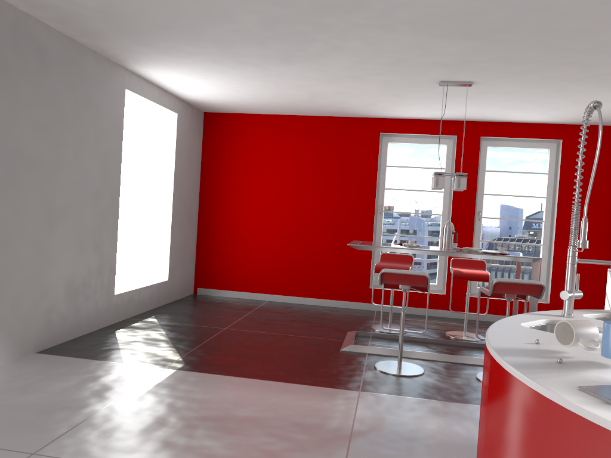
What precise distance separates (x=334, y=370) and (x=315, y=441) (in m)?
1.37

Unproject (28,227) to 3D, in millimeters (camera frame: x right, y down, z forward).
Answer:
(-2132, -11, 4070)

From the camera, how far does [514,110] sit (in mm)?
6131

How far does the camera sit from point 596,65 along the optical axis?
428 centimetres

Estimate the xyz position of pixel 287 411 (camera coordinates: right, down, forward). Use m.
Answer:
(-0.11, 1.16, 3.35)

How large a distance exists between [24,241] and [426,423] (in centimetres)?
319

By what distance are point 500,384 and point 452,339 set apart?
441cm

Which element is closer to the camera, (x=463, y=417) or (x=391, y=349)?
(x=463, y=417)

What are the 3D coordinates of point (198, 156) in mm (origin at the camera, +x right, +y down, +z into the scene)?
(-1502, -1017, 7423)

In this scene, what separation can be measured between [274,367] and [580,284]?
450 centimetres

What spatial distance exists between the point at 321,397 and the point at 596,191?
496 centimetres

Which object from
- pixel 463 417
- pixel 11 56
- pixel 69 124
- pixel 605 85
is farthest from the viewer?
pixel 605 85

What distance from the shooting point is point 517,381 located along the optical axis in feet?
4.60

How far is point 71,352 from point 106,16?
2.64 metres

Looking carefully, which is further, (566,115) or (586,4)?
(566,115)

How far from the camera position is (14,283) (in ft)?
13.0

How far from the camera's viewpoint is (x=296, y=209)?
732cm

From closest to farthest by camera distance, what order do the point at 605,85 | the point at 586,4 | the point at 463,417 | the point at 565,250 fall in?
the point at 586,4, the point at 463,417, the point at 605,85, the point at 565,250

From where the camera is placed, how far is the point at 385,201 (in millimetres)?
7239

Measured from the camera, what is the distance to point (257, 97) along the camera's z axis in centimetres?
631

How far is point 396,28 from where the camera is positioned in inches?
147

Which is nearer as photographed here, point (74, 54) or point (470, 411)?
point (470, 411)

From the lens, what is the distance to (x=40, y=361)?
4.04 m
